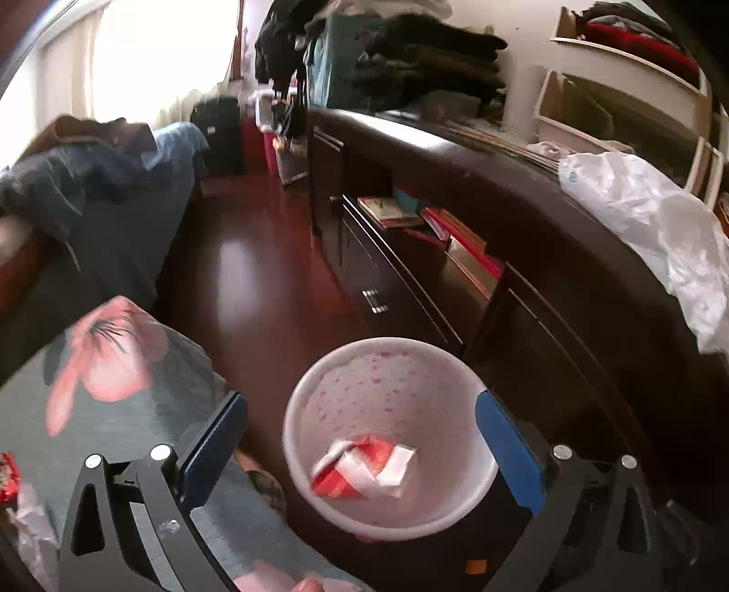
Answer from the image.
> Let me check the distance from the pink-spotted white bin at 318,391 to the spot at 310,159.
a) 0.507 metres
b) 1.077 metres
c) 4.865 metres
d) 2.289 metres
b
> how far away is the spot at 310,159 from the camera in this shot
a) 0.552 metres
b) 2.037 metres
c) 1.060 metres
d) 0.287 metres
c
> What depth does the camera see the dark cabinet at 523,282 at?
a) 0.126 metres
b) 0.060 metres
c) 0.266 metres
c
